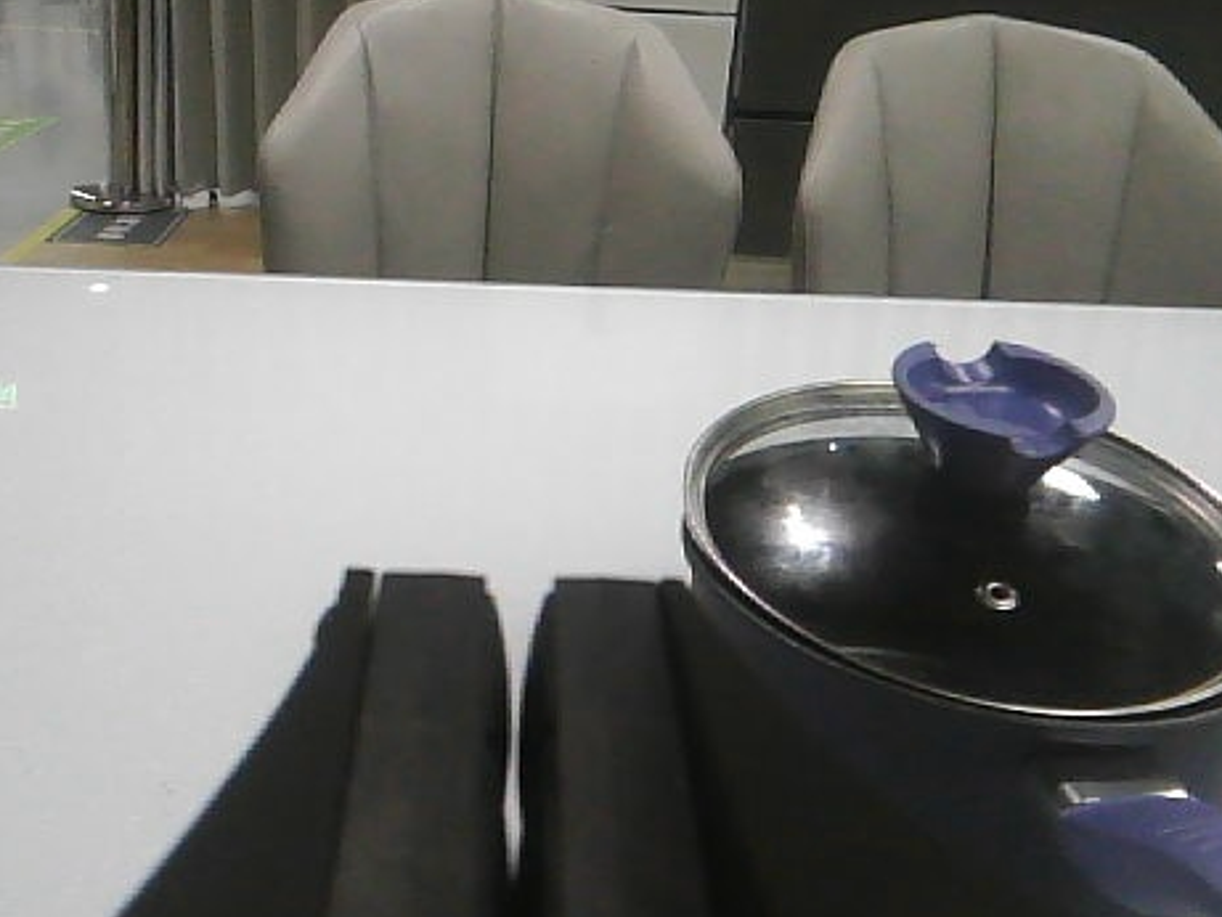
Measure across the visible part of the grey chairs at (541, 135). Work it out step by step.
Real size ≈ 44.7 cm
Edge pixels: (268, 125), (726, 142)
Size in the image = sqrt((726 - 268)^2 + (142 - 125)^2) = 458 px
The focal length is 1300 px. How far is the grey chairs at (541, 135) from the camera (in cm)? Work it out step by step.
Depth = focal length * real size / size in the image = 1300 * 44.7 / 458 = 126.9 cm
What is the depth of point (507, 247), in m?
1.374
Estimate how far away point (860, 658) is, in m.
0.332
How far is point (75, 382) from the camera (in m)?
0.693
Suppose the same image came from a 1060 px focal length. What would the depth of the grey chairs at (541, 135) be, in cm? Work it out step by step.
Depth = focal length * real size / size in the image = 1060 * 44.7 / 458 = 103.5 cm
